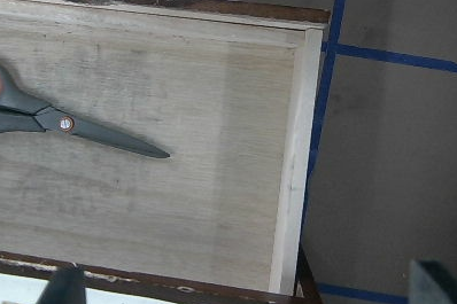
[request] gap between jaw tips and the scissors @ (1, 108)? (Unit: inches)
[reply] 11.5
